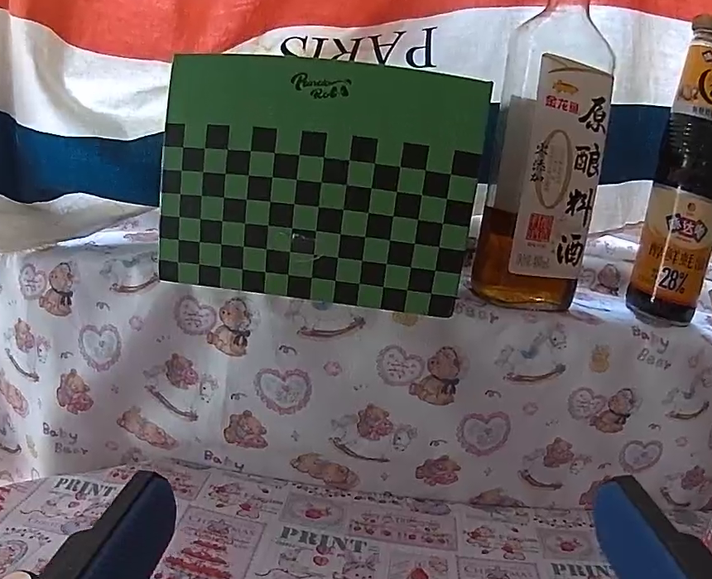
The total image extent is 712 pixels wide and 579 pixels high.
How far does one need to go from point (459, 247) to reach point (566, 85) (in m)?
0.125

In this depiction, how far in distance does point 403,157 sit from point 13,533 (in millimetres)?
332

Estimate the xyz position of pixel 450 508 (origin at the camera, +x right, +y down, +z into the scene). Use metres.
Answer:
(0.067, 0.155, 0.335)

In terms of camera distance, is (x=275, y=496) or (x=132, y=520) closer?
(x=132, y=520)

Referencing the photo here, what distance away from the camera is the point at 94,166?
0.322m

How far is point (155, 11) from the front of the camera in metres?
0.321

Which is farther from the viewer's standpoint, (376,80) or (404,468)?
(404,468)

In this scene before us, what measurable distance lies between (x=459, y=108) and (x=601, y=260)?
0.764 ft

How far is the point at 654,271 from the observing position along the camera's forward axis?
1.098 ft

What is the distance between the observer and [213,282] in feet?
0.943

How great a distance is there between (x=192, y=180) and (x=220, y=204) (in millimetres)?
22

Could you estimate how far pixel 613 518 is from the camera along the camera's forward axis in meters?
0.091

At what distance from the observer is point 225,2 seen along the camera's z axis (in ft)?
0.988

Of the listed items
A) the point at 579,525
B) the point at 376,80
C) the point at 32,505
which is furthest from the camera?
the point at 579,525

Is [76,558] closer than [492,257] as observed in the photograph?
Yes

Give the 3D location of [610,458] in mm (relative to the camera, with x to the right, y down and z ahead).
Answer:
(188, 122, 327)

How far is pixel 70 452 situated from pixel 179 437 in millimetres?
97

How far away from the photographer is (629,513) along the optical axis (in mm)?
84

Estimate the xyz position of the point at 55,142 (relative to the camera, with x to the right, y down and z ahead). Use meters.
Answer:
(-0.211, -0.107, 0.302)

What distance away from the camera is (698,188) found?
30.5cm

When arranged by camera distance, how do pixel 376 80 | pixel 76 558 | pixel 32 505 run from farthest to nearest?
pixel 32 505 → pixel 376 80 → pixel 76 558

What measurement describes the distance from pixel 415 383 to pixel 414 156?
0.139 m

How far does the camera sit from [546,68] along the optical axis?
0.887 ft
